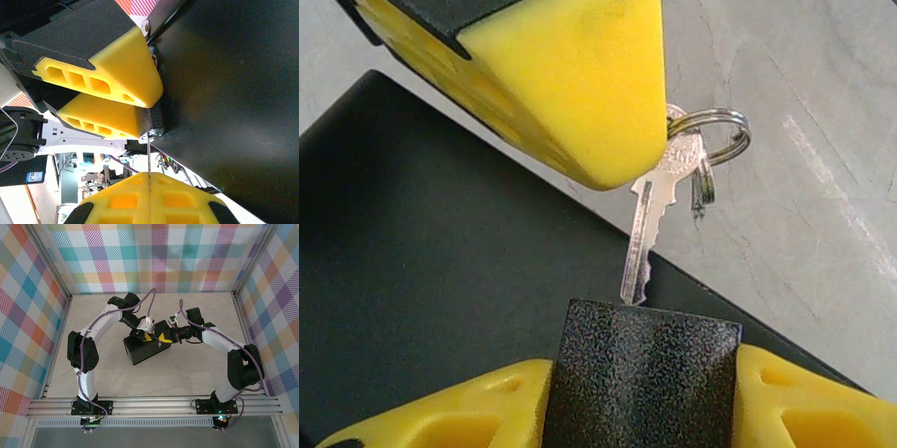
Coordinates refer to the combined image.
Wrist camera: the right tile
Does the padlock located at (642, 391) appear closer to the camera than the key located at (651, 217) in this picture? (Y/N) Y.
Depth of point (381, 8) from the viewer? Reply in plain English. Looking through the camera, point (381, 8) is about 8.6 centimetres away.
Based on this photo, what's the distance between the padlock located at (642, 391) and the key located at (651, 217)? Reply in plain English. A string stretched from the padlock located at (642, 391) to the key located at (651, 217) would measure 3.6 centimetres.
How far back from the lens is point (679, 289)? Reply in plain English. From where the picture was taken, point (679, 289) is about 10.4 centimetres away.
